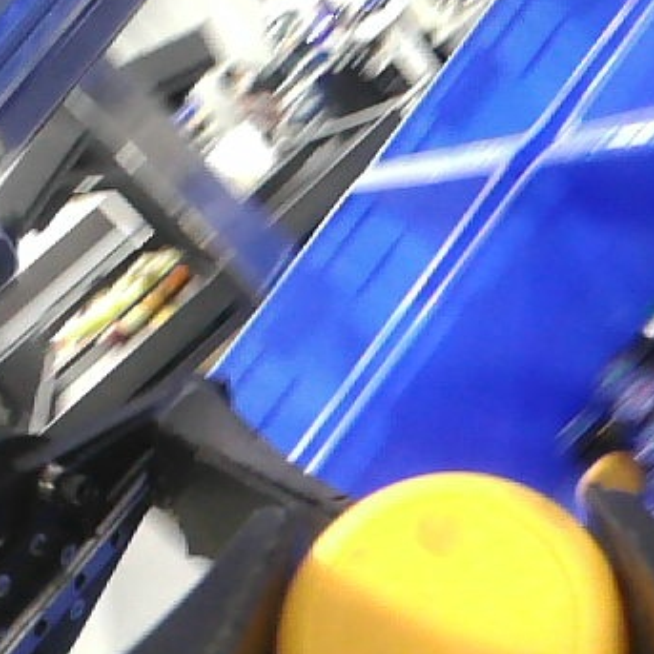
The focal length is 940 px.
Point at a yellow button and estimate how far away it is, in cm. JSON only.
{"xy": [452, 651], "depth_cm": 9.2}
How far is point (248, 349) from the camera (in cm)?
104.6
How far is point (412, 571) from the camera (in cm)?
9.7
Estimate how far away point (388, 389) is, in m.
0.61
